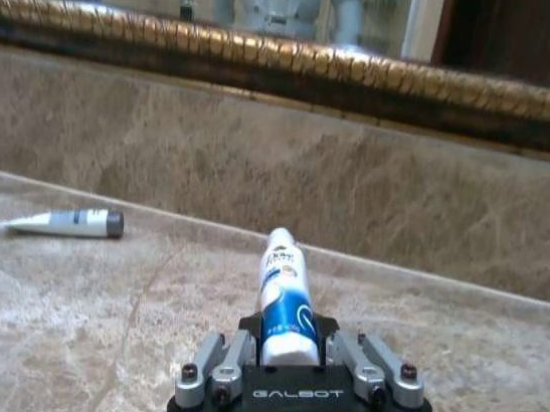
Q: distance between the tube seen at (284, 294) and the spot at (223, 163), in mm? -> roughly 225 mm
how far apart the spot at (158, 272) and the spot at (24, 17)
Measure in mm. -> roughly 291 mm
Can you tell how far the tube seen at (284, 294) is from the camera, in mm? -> roughly 209 mm
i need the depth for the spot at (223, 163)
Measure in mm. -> roughly 407 mm
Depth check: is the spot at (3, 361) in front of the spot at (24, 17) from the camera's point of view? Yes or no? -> yes
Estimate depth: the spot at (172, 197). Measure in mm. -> roughly 423 mm
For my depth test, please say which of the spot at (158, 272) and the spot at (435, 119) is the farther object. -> the spot at (435, 119)
